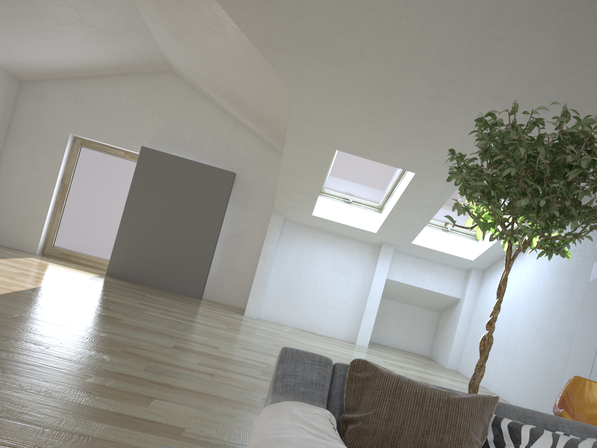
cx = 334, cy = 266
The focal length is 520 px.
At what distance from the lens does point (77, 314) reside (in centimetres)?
490

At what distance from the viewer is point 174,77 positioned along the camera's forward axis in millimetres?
9026

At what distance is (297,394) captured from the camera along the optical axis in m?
1.81

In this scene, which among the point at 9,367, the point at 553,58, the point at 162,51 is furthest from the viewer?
the point at 162,51

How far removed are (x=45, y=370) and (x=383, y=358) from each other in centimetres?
525

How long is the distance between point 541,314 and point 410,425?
17.6 ft

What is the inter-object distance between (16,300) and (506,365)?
5.82m

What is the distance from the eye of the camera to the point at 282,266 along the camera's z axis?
8.41 metres

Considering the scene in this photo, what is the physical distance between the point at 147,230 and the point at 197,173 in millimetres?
1284

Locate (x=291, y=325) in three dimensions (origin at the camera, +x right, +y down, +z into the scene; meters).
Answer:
(-0.70, 0.96, 8.43)

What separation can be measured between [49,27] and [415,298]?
689 cm

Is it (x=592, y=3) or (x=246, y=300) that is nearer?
(x=592, y=3)

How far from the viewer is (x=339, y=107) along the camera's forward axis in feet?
18.5

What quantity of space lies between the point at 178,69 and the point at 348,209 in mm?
3713

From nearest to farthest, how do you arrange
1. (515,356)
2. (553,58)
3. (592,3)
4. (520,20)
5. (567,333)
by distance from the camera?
1. (592,3)
2. (520,20)
3. (553,58)
4. (567,333)
5. (515,356)

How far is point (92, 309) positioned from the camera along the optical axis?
533 centimetres

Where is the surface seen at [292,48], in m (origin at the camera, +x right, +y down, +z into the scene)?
(-0.40, -2.11, 4.99)

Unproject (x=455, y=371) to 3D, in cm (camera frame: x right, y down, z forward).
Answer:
(198, 171, 846)

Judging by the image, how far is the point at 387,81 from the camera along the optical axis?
16.8 ft

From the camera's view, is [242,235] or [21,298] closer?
[21,298]

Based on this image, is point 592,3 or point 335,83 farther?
point 335,83

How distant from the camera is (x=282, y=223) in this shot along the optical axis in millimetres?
8343

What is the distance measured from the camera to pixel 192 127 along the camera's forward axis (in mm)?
9065
